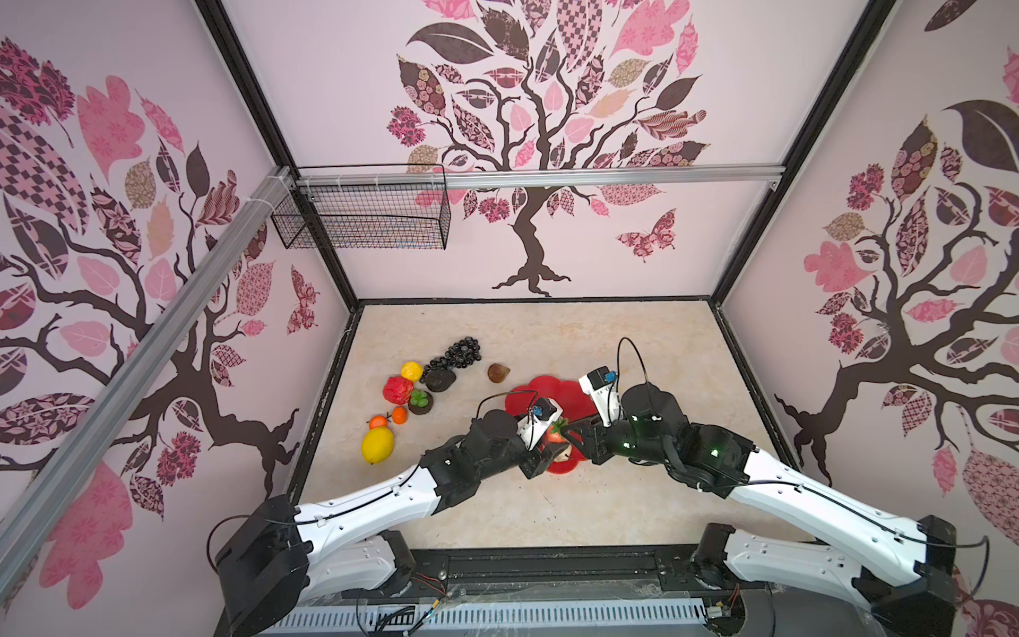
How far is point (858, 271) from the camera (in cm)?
76.9
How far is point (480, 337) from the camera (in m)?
1.14
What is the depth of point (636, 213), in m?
1.06
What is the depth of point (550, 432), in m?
0.72
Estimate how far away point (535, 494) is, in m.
0.86
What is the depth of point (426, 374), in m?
1.03
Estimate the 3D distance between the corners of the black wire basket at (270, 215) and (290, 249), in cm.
7.9
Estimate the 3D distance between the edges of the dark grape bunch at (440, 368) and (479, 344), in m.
0.13
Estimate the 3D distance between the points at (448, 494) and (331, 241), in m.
0.84
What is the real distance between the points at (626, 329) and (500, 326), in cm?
38.4
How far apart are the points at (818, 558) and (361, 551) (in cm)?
65.7
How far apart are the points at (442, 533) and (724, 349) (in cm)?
90.0
